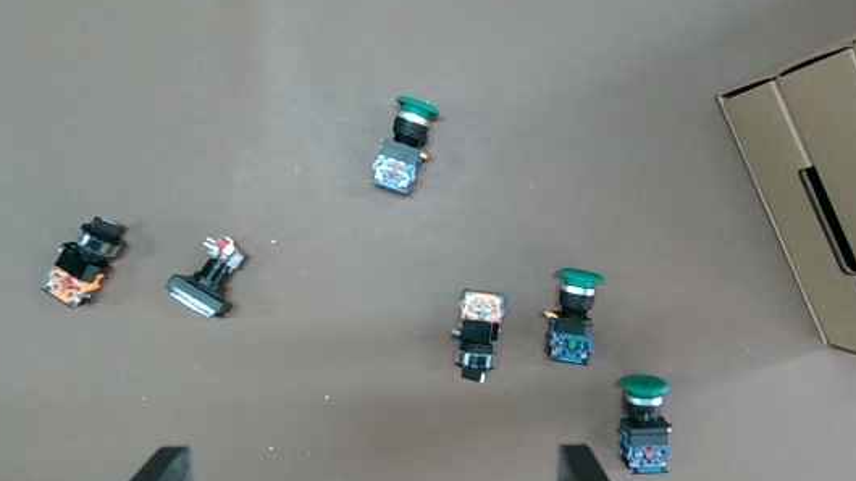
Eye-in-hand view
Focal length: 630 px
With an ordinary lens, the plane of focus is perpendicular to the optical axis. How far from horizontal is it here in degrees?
1 degree
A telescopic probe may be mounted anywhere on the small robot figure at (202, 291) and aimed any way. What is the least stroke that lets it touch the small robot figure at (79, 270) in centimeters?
5.3 centimeters
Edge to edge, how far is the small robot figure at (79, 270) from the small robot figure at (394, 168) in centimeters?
21.6 centimeters
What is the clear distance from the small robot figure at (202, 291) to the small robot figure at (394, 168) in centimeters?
12.7 centimeters
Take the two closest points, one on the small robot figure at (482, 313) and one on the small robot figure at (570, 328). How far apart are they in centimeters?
3.6 centimeters
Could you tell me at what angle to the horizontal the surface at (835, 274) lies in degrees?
89 degrees
